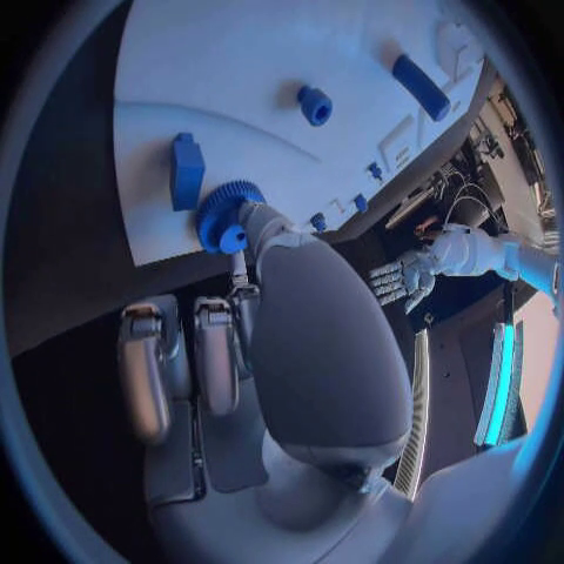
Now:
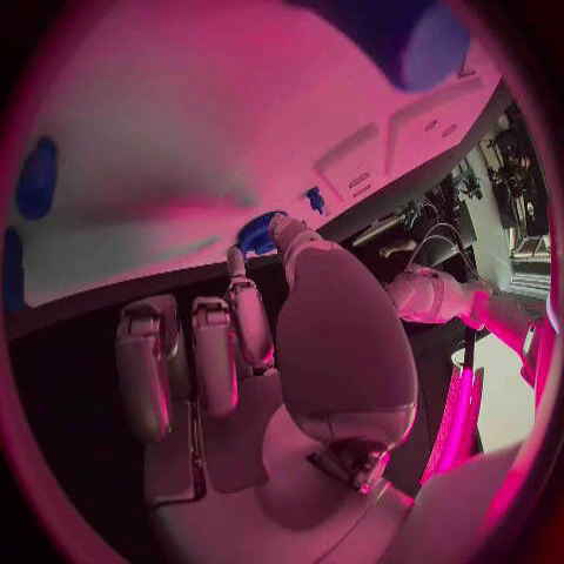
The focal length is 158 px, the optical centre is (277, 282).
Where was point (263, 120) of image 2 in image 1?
[368, 119]
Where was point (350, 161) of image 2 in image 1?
[399, 140]
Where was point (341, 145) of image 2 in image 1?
[393, 130]
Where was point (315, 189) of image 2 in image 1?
[374, 164]
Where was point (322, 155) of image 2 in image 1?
[383, 138]
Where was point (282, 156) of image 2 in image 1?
[366, 140]
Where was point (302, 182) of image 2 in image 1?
[369, 158]
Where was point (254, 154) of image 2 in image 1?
[356, 138]
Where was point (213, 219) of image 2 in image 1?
[318, 184]
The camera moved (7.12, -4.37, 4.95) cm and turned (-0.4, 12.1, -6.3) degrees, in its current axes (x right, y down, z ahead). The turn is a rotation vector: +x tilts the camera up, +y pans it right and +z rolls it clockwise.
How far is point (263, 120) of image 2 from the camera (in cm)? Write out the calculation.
Same point in image 1: (368, 119)
Lens distortion: too large to triangulate
Depth by eye ≈ 5.5 cm
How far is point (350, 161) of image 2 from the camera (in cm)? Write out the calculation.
Same point in image 1: (399, 140)
Lens distortion: too large to triangulate
Depth by eye ≈ 10.6 cm
